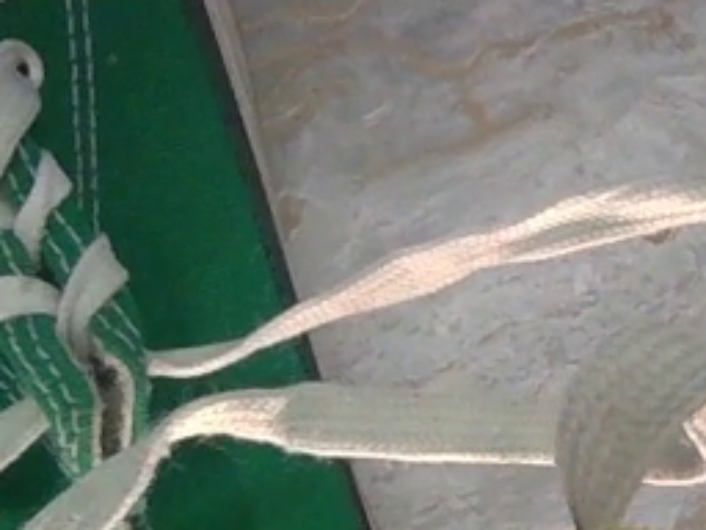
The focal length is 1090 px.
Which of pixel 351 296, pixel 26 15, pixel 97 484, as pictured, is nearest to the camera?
pixel 97 484

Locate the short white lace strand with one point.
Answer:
[627,409]

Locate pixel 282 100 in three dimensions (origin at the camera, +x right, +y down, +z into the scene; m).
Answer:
(-0.014, -0.034, 0.227)

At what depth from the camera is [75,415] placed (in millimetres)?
159

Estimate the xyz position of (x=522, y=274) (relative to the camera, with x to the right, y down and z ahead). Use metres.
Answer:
(0.037, 0.002, 0.238)

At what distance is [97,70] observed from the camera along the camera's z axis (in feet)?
0.631

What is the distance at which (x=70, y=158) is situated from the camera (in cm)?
19.0

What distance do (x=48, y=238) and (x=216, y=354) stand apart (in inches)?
1.35

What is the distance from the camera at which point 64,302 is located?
0.166m

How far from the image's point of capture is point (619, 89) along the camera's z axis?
0.240 metres

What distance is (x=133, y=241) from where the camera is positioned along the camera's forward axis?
192 millimetres

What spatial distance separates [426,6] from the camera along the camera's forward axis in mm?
232

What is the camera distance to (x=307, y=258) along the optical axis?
22.9 centimetres

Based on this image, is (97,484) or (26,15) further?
(26,15)

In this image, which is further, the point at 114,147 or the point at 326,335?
the point at 326,335

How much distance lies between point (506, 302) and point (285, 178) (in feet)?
0.179

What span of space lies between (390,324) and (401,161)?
34 millimetres

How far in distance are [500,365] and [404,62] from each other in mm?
69
